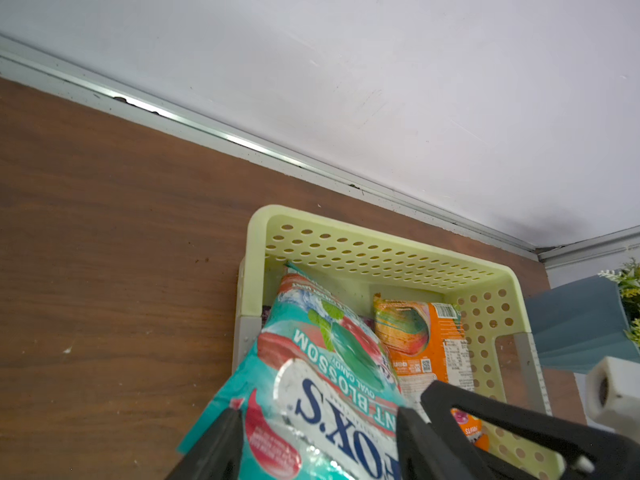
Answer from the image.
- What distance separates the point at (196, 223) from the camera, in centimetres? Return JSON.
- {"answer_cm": 23}
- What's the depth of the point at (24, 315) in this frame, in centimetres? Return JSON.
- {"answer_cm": 16}
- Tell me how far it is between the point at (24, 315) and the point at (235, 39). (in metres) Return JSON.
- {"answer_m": 0.23}
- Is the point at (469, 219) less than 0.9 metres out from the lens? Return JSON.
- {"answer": true}
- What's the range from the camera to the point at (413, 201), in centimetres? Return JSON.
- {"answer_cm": 41}
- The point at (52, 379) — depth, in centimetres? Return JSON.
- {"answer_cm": 16}
